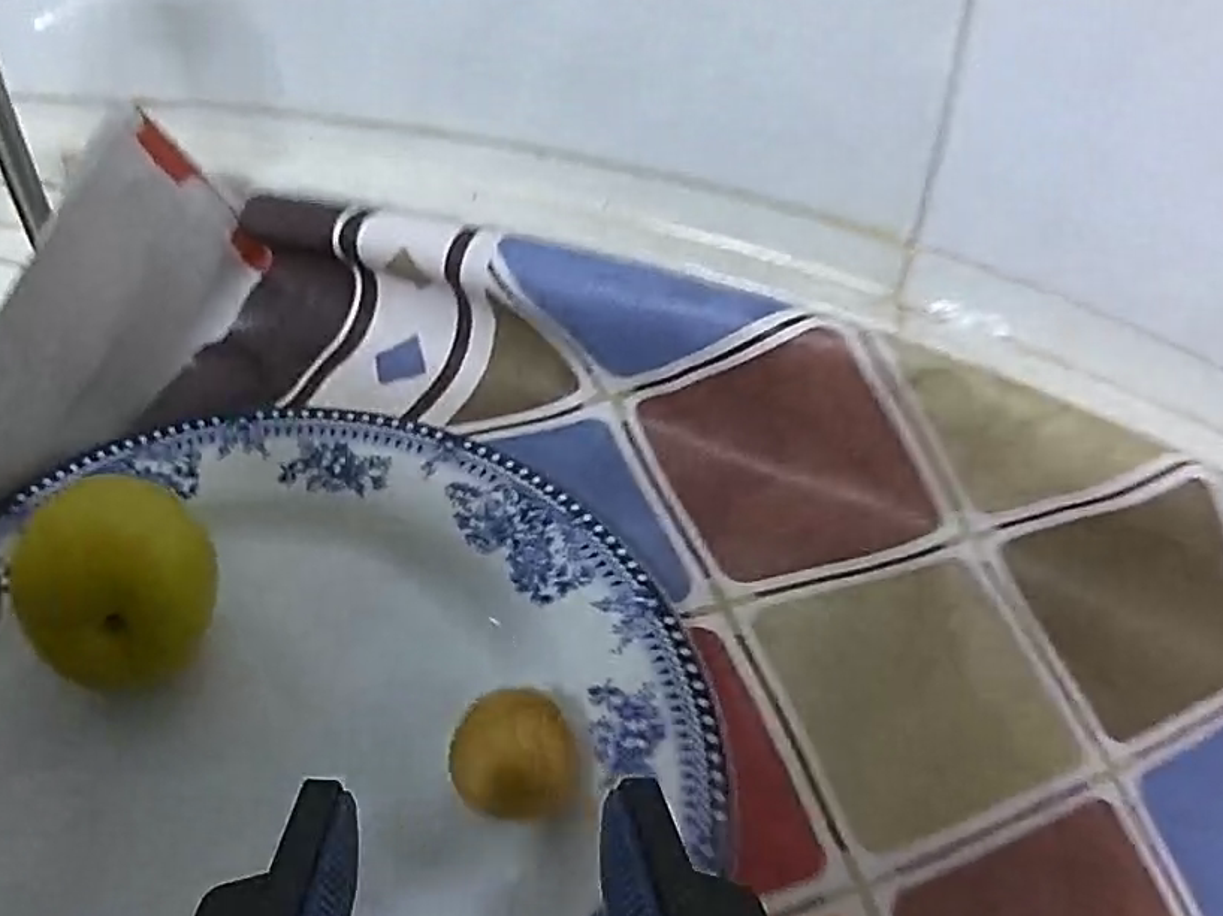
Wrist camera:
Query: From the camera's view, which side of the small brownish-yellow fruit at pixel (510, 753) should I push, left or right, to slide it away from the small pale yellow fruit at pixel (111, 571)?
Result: left
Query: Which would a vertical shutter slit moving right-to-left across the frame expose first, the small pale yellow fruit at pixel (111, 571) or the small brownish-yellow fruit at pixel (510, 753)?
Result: the small brownish-yellow fruit
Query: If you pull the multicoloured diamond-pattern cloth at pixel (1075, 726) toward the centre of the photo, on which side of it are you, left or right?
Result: left
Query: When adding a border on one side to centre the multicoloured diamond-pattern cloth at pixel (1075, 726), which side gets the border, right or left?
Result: right
